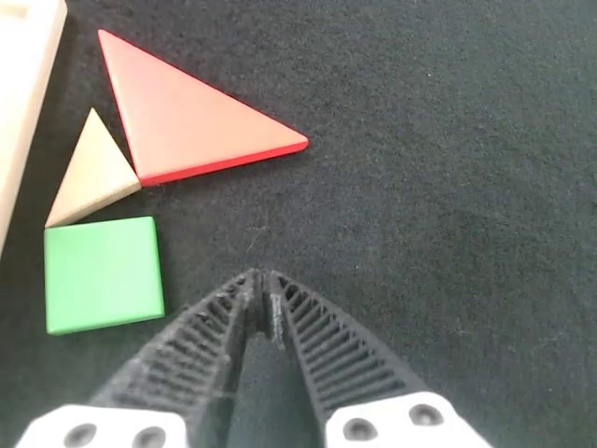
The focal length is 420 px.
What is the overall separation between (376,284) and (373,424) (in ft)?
0.314

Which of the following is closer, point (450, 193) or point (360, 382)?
point (360, 382)

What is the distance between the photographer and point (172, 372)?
8.8 centimetres

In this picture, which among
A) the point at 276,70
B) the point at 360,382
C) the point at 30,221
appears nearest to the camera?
the point at 360,382

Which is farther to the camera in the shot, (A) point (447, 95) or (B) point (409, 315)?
(A) point (447, 95)

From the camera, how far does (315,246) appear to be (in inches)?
6.51

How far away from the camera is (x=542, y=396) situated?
0.169 metres

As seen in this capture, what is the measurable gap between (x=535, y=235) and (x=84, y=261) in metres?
0.182

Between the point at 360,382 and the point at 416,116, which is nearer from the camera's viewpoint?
the point at 360,382

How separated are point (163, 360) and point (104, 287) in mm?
60

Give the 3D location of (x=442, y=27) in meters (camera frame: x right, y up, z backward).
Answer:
(0.074, 0.094, -0.210)

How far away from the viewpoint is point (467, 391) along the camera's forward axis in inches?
6.42

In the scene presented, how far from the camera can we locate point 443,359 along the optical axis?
0.165m

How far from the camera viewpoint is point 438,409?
3.03 inches

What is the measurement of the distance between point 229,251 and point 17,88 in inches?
3.81

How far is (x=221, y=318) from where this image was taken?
10.9 centimetres

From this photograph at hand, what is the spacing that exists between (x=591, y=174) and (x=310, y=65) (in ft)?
0.476

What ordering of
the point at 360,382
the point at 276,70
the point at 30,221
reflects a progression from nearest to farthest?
the point at 360,382 → the point at 30,221 → the point at 276,70

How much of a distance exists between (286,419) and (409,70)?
6.21 inches

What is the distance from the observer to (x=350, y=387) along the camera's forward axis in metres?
0.086

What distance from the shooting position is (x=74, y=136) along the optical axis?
15.6cm

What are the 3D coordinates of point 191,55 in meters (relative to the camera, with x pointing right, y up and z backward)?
(-0.042, 0.067, -0.176)

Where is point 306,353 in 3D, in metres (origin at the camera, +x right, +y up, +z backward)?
(0.003, -0.031, -0.096)
